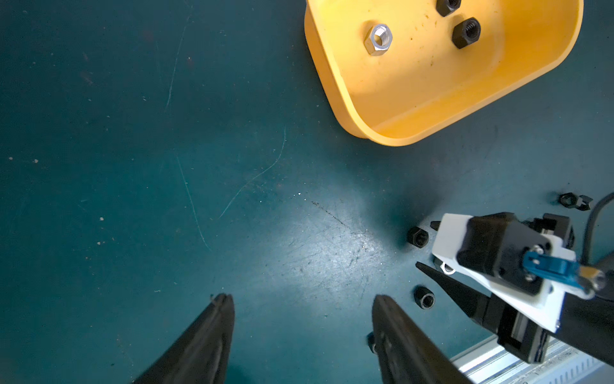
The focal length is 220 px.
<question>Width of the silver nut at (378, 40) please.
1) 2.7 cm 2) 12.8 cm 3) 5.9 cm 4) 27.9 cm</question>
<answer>1</answer>
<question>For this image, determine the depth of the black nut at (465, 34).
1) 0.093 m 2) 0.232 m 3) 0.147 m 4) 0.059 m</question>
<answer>2</answer>
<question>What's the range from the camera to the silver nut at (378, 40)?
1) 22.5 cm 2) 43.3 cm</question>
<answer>1</answer>
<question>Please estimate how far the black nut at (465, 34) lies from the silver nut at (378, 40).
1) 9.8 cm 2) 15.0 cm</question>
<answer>1</answer>
